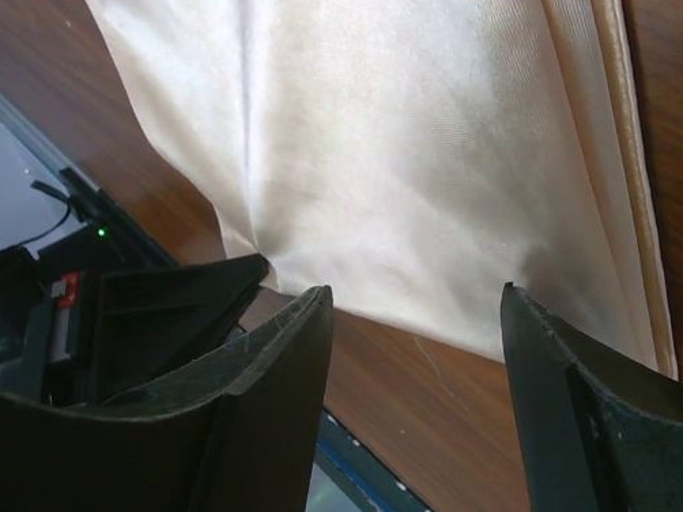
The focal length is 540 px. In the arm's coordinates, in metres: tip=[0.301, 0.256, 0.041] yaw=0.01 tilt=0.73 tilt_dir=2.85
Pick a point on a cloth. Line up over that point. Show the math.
Cloth: at (387, 79)
Where the gripper would land: (476, 243)
Gap right in the picture ~ -0.035 m
Gap up in the picture ~ 0.044 m
Picture right, in the arm's axes = (cos(yaw), sin(yaw)) = (cos(0.01), sin(0.01)) = (1.000, 0.010)
Picture up, in the arm's axes = (-sin(yaw), cos(yaw)) = (-0.010, 1.000)
Move = gap right * picture right + gap up * picture up = -0.035 * (1.000, 0.010) + 0.044 * (-0.010, 1.000) = (-0.035, 0.044) m
New position = tip + move = (0.301, 0.256) + (-0.035, 0.044) = (0.266, 0.300) m
Length of the move = sqrt((-0.035)**2 + 0.044**2) = 0.056 m
Lined up before the move (within 0.02 m)? 0.056 >= 0.02, so no
